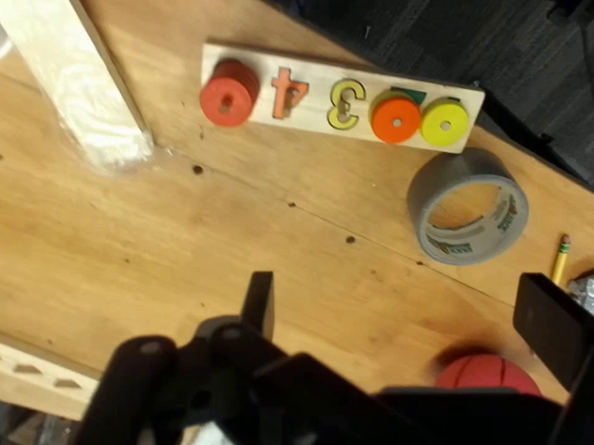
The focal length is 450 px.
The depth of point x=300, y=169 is 39.9 centimeters.
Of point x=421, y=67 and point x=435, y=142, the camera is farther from point x=421, y=67.
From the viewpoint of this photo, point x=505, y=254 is 44.8 centimeters away.
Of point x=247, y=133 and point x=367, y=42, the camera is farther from point x=367, y=42.
